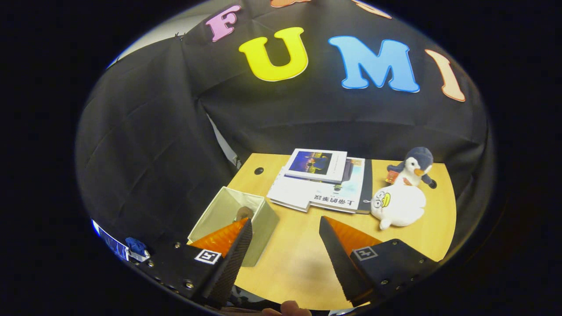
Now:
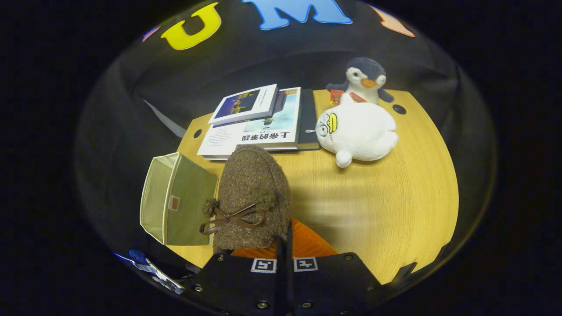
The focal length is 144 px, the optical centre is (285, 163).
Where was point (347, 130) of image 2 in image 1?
[394, 207]
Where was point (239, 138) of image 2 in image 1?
[311, 196]
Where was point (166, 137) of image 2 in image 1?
[218, 158]
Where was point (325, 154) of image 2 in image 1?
[371, 218]
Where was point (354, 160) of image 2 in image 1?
[390, 225]
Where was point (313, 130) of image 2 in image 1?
[369, 201]
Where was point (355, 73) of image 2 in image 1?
[413, 163]
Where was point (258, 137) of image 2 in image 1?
[329, 199]
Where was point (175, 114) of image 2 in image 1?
[235, 140]
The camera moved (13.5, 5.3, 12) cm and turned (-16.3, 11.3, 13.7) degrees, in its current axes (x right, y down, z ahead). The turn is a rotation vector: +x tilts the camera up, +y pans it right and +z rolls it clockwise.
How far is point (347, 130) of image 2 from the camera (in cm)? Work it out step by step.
In image 1: (394, 207)
Lens distortion: too large to triangulate
Depth ≈ 27.2 cm
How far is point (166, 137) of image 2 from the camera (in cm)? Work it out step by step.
In image 1: (218, 158)
Lens distortion: too large to triangulate
Depth ≈ 82.2 cm
